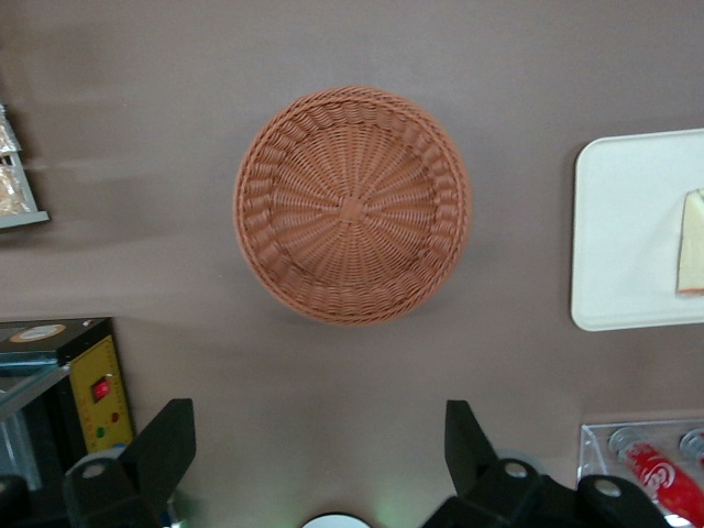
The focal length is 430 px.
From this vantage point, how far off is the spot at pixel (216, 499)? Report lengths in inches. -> 27.5 inches
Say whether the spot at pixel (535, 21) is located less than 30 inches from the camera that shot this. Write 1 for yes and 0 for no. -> 1
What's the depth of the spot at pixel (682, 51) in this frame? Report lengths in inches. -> 20.6 inches
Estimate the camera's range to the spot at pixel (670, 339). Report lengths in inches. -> 24.3 inches
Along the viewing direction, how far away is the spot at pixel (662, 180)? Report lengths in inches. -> 22.1 inches
